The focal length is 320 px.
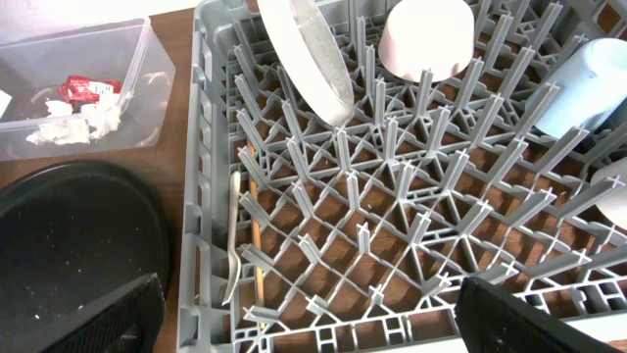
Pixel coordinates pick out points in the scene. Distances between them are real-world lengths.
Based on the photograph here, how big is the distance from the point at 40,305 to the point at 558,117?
0.655 m

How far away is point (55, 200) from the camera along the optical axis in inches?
18.69

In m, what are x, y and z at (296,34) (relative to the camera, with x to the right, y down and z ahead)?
(-0.013, -0.126, 0.284)

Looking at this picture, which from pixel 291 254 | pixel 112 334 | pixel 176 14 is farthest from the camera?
pixel 176 14

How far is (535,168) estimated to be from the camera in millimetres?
357

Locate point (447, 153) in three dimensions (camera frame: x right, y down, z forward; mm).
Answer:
(168, -27, 390)

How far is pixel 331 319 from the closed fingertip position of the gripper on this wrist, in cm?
26.2

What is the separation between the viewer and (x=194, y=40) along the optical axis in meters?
0.420

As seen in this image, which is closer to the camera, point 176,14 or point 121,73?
point 121,73

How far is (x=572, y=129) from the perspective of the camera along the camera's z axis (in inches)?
11.71

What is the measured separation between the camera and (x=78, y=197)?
0.470 metres

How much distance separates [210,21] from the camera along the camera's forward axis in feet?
1.515

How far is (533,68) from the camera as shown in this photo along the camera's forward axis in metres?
0.424

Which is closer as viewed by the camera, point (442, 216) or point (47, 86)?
point (442, 216)

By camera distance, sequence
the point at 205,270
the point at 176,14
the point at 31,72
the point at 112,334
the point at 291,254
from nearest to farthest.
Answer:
the point at 112,334 → the point at 205,270 → the point at 291,254 → the point at 31,72 → the point at 176,14

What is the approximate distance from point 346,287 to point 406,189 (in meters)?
0.124

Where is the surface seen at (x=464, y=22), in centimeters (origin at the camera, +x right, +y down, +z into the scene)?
(17.9, -17.8, 36.7)

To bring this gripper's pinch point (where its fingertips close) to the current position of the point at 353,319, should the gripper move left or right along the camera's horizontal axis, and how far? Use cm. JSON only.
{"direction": "right", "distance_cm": 4.4}

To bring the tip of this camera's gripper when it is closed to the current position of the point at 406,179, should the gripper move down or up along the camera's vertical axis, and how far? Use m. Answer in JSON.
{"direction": "up", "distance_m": 0.030}

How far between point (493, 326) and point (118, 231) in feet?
1.541

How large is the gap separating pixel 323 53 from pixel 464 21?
0.171 meters

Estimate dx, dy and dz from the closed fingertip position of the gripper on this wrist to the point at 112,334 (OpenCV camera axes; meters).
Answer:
(-0.045, 0.001, -0.023)

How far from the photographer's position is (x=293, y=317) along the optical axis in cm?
34.2

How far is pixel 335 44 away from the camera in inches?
16.68

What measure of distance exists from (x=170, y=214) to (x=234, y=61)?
0.249m

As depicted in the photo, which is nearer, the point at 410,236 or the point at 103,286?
the point at 410,236

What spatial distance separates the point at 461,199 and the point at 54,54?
0.656m
